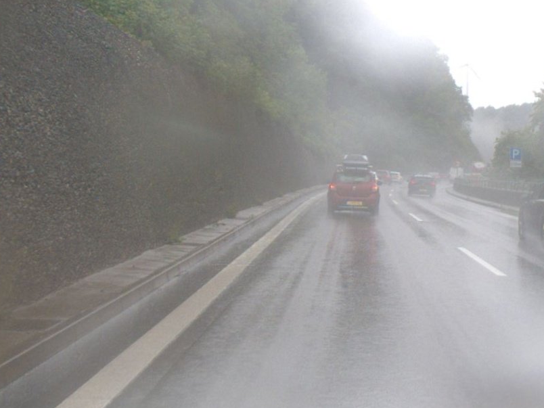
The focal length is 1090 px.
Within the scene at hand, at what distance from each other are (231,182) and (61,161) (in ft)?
59.7

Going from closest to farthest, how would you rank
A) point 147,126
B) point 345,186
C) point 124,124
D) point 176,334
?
point 176,334
point 124,124
point 147,126
point 345,186

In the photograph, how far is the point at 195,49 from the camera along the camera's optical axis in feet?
98.0

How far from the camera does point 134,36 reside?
24.9 metres

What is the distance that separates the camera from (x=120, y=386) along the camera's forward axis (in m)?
7.92

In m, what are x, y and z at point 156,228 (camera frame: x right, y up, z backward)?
(-1.88, -0.38, -18.32)

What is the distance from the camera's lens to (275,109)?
51948 mm

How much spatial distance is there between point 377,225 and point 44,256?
78.4ft

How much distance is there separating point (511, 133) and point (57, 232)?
43405mm

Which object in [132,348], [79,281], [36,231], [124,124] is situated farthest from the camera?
[124,124]

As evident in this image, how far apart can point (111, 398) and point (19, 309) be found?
2.86m

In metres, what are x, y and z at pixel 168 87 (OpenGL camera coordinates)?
(-2.30, 2.48, -24.65)

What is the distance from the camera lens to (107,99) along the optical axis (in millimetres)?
17500

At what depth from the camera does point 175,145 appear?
23.1 meters

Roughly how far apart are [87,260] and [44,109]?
1834 millimetres

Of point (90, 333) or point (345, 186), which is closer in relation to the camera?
point (90, 333)

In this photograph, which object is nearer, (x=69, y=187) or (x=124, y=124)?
(x=69, y=187)

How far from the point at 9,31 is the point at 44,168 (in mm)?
1578

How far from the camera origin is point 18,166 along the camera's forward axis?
11.6m

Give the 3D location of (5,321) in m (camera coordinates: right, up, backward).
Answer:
(-2.31, -0.97, -9.90)

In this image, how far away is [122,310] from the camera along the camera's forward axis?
11.3 m

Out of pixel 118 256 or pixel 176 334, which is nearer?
pixel 176 334

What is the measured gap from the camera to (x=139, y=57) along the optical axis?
21.8 meters
